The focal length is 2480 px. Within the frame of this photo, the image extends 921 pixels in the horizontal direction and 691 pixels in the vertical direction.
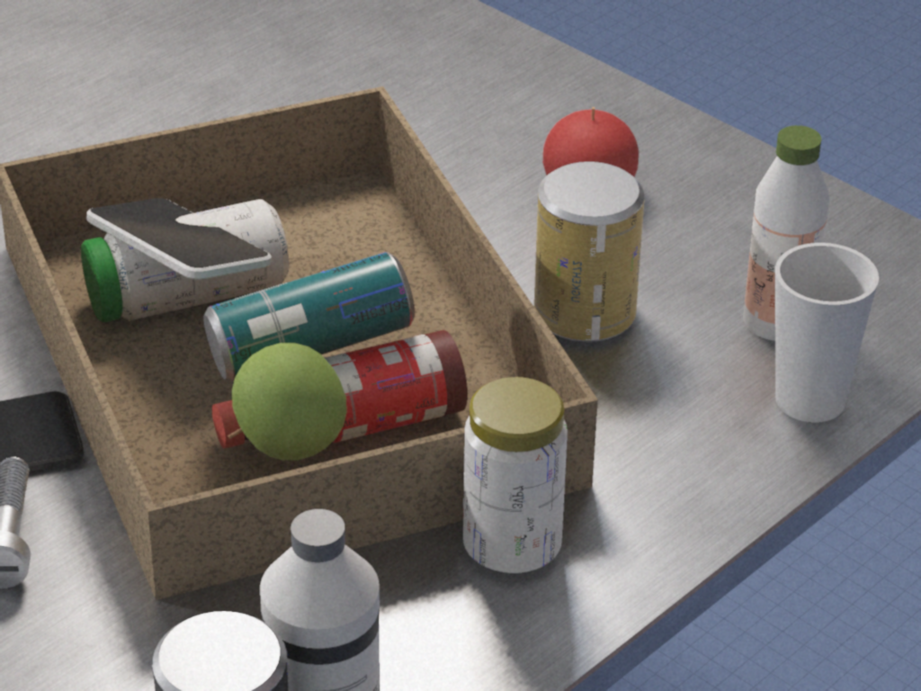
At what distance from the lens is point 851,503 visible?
8.874ft

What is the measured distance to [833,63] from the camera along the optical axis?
134.34 inches

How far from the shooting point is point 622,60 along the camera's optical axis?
341.1 cm

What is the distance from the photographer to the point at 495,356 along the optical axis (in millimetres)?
1748

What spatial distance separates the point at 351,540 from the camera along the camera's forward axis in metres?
1.591

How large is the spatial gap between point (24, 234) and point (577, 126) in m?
0.422

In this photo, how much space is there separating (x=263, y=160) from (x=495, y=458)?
0.454m

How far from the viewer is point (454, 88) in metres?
2.027

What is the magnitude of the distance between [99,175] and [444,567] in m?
0.447

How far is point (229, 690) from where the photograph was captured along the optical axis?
4.419 ft

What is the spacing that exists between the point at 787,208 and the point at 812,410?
14.0cm

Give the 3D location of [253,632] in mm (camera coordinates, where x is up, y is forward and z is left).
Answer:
(-160, 1381, 115)

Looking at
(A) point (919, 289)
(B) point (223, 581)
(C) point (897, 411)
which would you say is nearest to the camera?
(B) point (223, 581)

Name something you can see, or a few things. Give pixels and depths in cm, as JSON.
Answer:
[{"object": "bottle", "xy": [325, 608], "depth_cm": 139.0}, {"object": "phone", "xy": [178, 239], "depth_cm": 172.5}]

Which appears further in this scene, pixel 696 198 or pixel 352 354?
pixel 696 198

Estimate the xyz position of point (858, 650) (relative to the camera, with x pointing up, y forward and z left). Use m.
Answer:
(-0.311, 2.529, -0.406)

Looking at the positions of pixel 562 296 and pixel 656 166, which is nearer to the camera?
pixel 562 296

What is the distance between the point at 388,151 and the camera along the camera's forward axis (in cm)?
189.8
